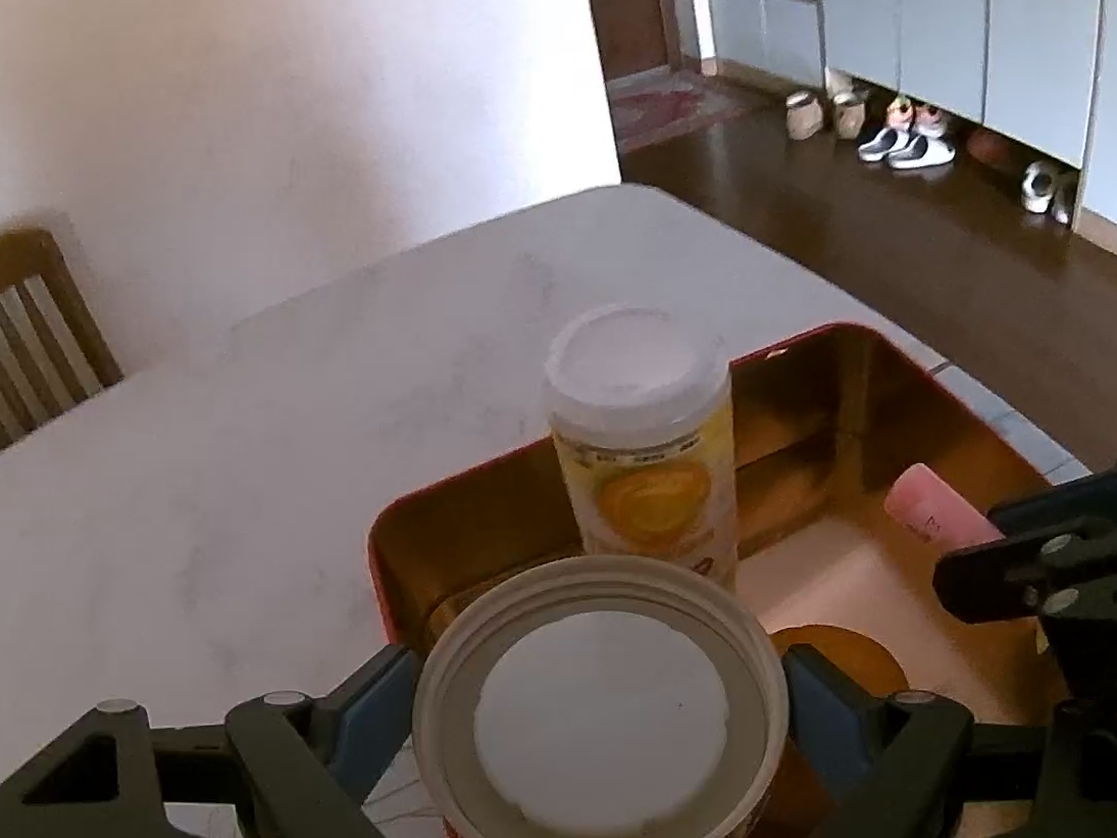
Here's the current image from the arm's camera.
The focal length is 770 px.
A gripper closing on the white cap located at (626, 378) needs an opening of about 44 mm.
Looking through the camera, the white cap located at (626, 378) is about 175 mm away.
